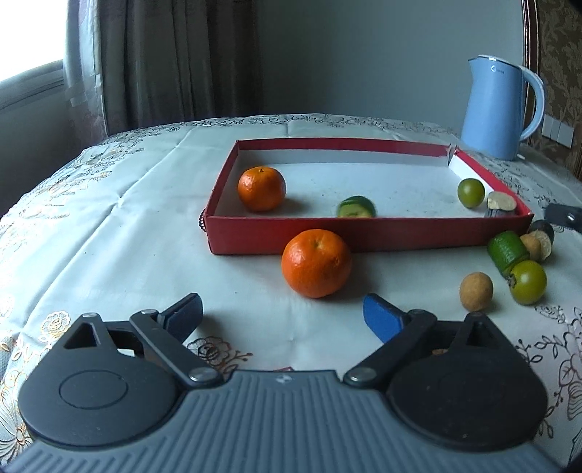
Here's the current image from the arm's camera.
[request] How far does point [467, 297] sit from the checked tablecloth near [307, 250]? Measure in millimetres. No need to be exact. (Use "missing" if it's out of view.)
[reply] missing
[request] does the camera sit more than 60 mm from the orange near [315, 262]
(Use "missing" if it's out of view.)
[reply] yes
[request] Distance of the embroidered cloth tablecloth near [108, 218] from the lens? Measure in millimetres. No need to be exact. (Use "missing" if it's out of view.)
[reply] 248 mm
